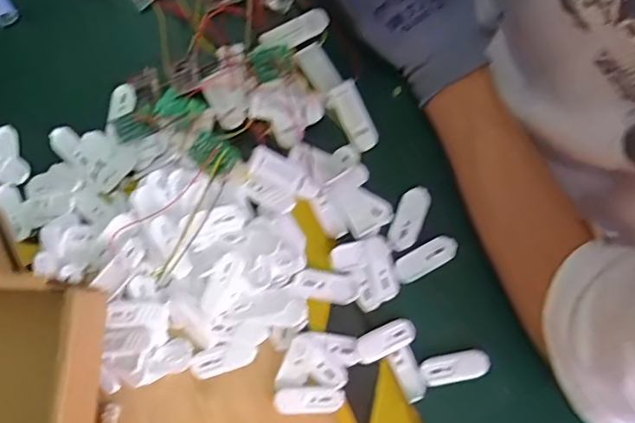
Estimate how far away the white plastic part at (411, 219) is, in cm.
43.9
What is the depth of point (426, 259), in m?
0.431
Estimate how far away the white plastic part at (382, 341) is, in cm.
42.0
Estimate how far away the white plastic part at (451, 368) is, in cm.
41.9
